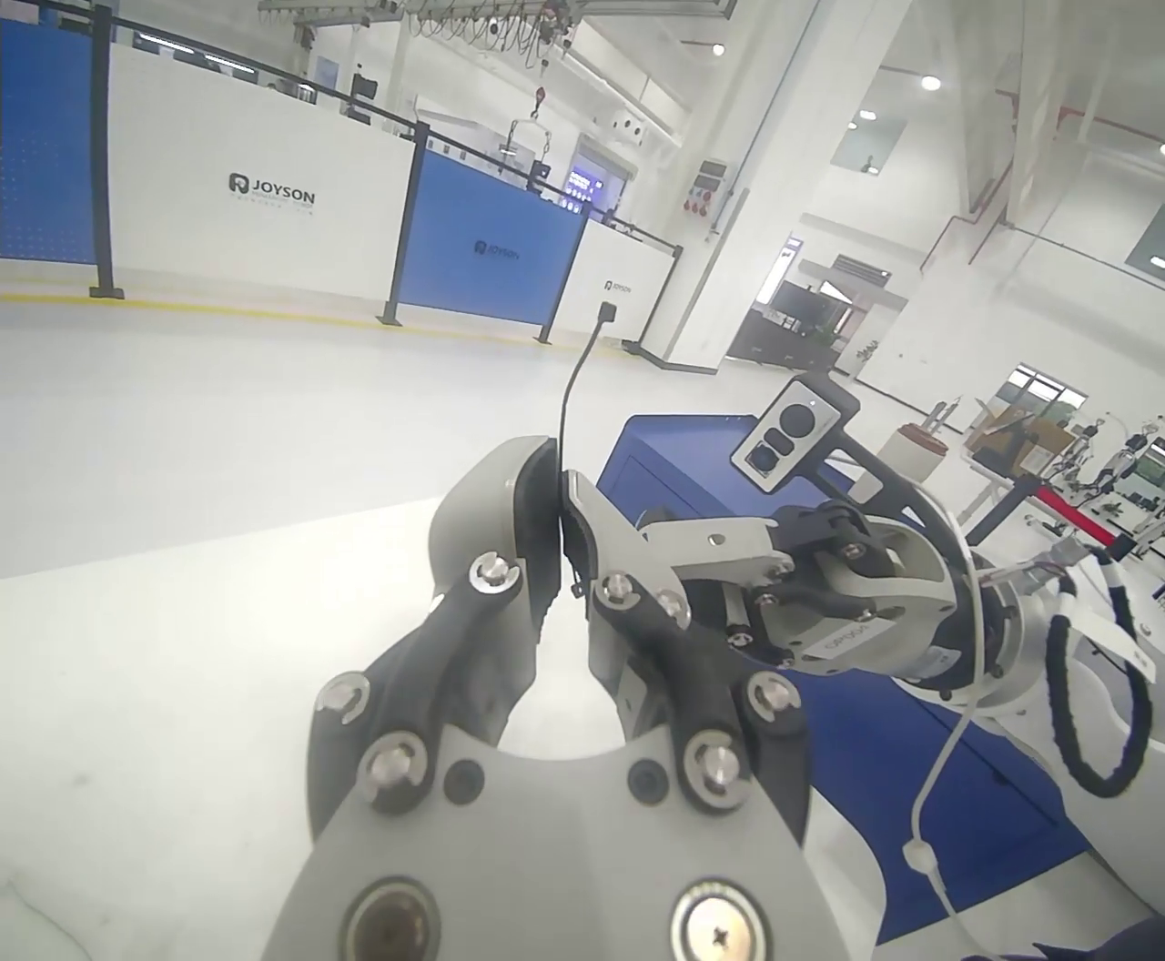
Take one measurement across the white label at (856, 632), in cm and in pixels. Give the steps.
Actual size ≈ 3.2 cm
Edges: (814, 656), (883, 618)
Apparent size = sqrt((883 - 814)^2 + (656 - 618)^2) = 79 px
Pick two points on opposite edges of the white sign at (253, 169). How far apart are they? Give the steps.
Actual size ≈ 96.3 cm
Edges: (239, 281), (264, 86)
Apparent size = sqrt((264 - 239)^2 + (281 - 86)^2) = 197 px
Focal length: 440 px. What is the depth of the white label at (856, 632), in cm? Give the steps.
Distance = focal length * actual size / apparent size = 440 * 3.2 / 79 = 17.8 cm
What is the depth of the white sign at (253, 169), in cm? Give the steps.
Distance = focal length * actual size / apparent size = 440 * 96.3 / 197 = 215.1 cm
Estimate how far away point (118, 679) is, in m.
0.28
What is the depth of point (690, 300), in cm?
426.7
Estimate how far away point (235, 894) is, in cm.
21.9
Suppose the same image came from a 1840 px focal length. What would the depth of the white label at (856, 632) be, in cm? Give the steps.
Distance = focal length * actual size / apparent size = 1840 * 3.2 / 79 = 74.5 cm
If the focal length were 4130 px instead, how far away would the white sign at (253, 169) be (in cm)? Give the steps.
Distance = focal length * actual size / apparent size = 4130 * 96.3 / 197 = 2018.9 cm
